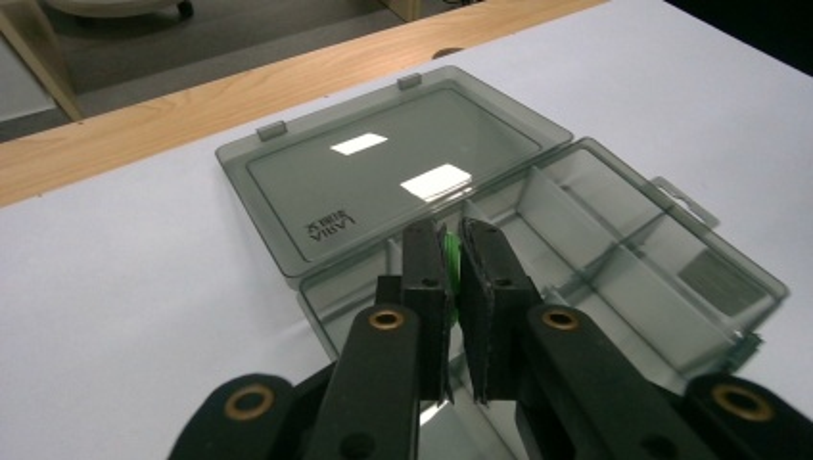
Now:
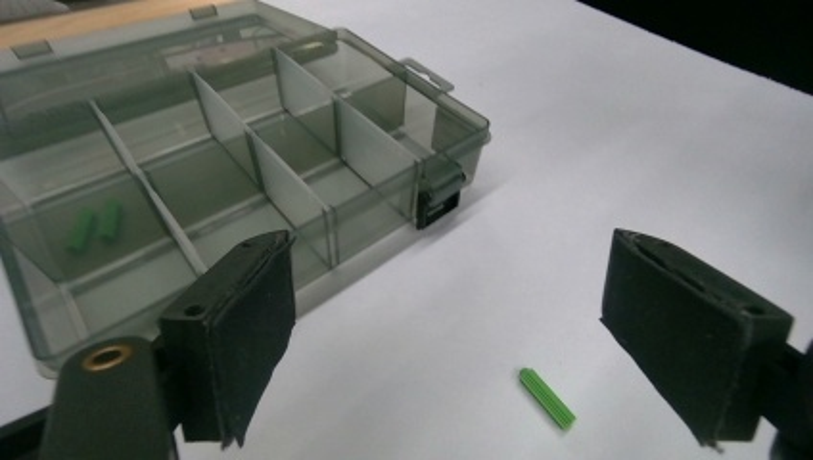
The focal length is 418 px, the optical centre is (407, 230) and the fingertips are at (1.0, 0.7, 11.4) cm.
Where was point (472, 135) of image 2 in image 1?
[761, 296]
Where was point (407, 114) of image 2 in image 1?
[654, 238]
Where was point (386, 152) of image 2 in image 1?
[682, 317]
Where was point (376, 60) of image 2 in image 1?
[627, 178]
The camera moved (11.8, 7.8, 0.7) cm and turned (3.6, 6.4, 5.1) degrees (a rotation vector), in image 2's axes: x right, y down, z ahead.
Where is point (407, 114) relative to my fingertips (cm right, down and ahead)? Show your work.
In image 1: (654, 238)
Lens distortion: small
Corrected for the turn = (654, 238) rotated by (-3.6, -6.4, -5.1) degrees = (596, 244)
Disparity in x = 596 − 407 = 189 px
Pixels from centre = 596 − 407 = 189 px
Depth = (focal length × move right − pixels from centre × move ahead) / disparity = (418 × 11.8 − 189 × 0.7) / 189 = (4932.4 − 132.3) / 189 = 4800.1 / 189 = 25.4 cm
Right of the camera = (x − centre x) × depth / focal length = (407 − 407) × 25.4 / 418 = 0.0 cm
Down from the camera = (y − centre y) × depth / focal length = (114 − 230) × 25.4 / 418 = -7.0 cm
From the fingertips = (right, down, depth) − fingertips = (0.0, -7.0, 25.4) − (1.0, 0.7, 11.4) = (-1.0, -7.7, 14.0) cm
Between the fingers? no
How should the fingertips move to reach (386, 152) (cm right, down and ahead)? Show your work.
In image 1: (682, 317)
Lens distortion: small
Corrected for the turn = (682, 317) rotated by (-3.6, -6.4, -5.1) degrees = (630, 317)
Disparity in x = 630 − 386 = 244 px
Pixels from centre = 630 − 407 = 223 px
Depth = (focal length × move right − pixels from centre × move ahead) / disparity = (418 × 11.8 − 223 × 0.7) / 244 = (4932.4 − 156.1) / 244 = 4776.3 / 244 = 19.6 cm
Right of the camera = (x − centre x) × depth / focal length = (386 − 407) × 19.6 / 418 = -1.0 cm
Down from the camera = (y − centre y) × depth / focal length = (152 − 230) × 19.6 / 418 = -3.7 cm
From the fingertips = (right, down, depth) − fingertips = (-1.0, -3.7, 19.6) − (1.0, 0.7, 11.4) = (-2.0, -4.4, 8.2) cm
Between the fingers? no
